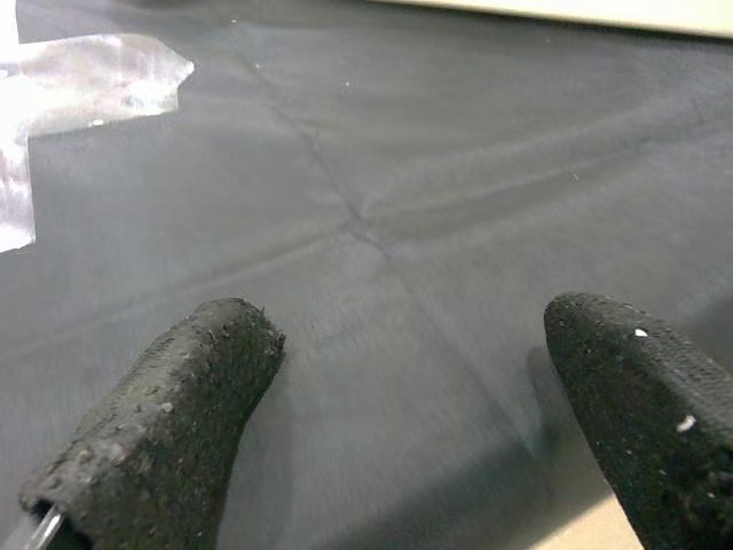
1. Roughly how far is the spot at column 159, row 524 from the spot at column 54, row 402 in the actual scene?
57 millimetres
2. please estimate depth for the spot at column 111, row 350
110 millimetres
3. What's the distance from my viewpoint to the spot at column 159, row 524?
60 millimetres
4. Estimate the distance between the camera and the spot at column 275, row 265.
132 millimetres
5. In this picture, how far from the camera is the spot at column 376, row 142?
171 millimetres
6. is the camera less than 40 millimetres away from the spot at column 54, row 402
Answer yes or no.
No
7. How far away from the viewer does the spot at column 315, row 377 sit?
109 millimetres
